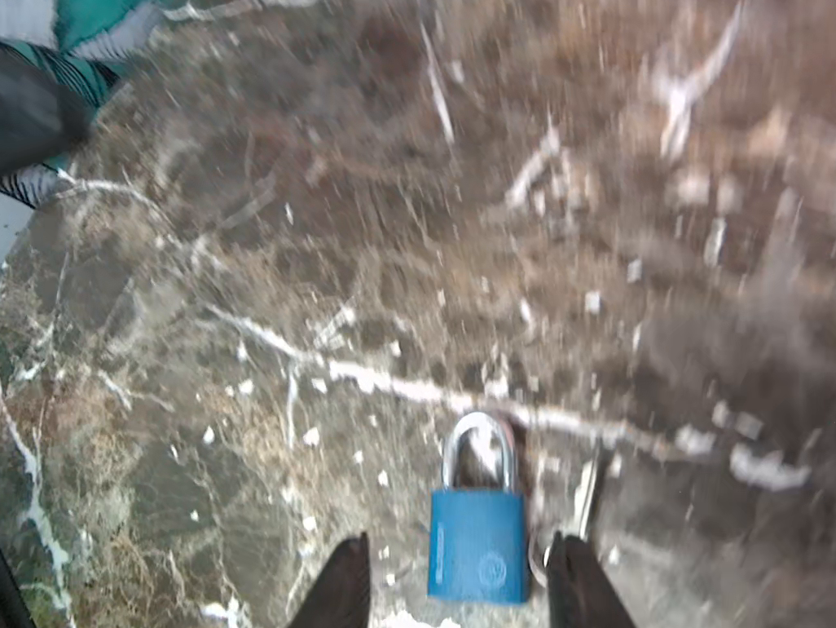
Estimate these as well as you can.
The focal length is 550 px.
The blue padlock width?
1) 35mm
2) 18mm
1
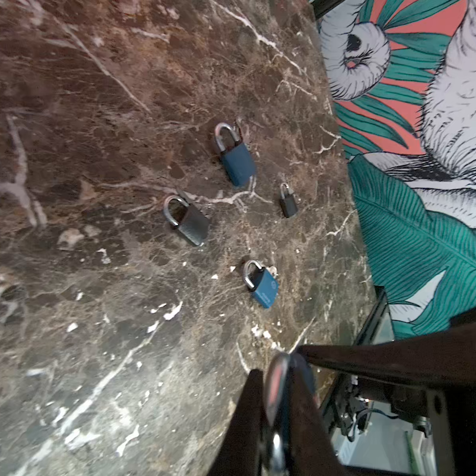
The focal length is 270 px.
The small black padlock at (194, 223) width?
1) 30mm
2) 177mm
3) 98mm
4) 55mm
1
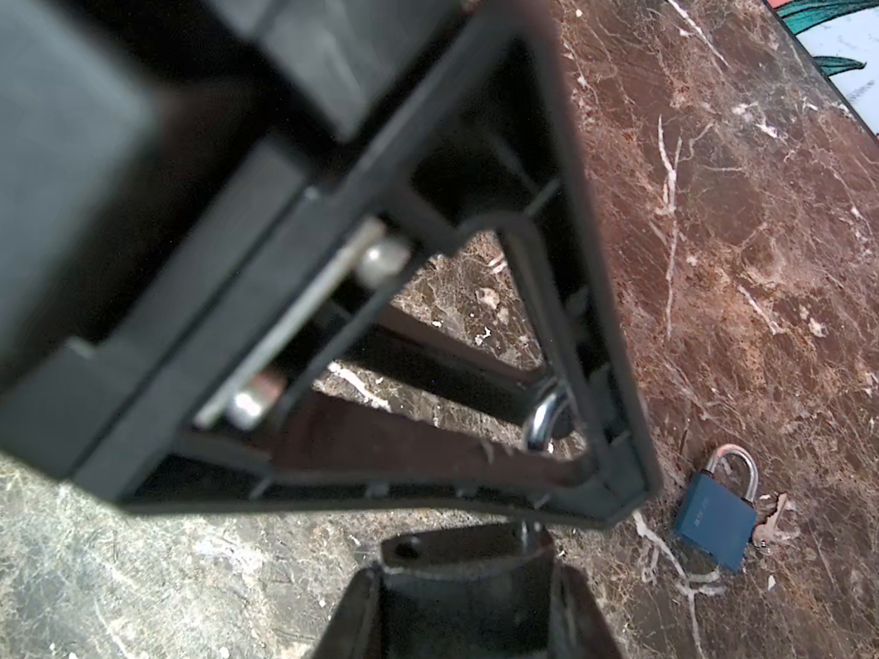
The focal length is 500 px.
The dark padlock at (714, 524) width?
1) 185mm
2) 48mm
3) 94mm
2
